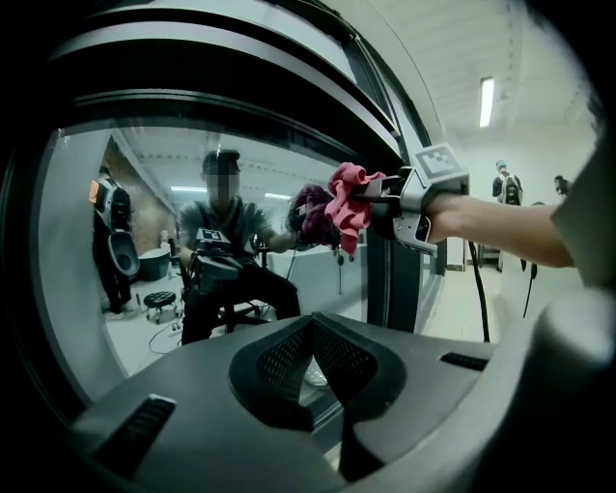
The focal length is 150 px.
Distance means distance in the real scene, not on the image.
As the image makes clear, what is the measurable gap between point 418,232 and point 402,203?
47mm

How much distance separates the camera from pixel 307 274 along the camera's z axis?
44.02 inches

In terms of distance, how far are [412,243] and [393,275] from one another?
319 millimetres

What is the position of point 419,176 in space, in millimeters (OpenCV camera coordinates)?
(148, -93, 154)

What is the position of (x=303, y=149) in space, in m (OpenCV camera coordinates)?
(-0.011, -0.230, 0.306)

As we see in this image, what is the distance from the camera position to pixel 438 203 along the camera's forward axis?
15.3 cm

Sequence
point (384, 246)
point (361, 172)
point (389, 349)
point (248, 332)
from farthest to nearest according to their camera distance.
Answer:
point (384, 246)
point (361, 172)
point (248, 332)
point (389, 349)

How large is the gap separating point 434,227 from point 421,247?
38 mm

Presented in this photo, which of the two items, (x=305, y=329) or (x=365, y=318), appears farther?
(x=365, y=318)

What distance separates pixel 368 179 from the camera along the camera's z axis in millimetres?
223

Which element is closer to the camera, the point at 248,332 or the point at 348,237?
the point at 248,332

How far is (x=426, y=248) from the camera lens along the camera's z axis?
0.159 meters

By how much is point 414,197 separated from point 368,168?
31.2 cm

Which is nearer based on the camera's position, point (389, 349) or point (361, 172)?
point (389, 349)

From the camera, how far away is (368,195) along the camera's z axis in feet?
0.734

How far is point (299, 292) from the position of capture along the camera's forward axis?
42.35 inches

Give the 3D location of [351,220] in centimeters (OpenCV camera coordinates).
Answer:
(7.5, -4.4, 24.2)

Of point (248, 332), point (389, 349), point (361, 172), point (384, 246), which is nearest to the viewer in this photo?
point (389, 349)

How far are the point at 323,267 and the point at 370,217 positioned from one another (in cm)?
99.8

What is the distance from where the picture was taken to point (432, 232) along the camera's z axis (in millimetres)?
168

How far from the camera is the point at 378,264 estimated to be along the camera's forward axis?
1.548 ft

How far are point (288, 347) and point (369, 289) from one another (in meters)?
0.504

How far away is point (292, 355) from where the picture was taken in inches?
3.13
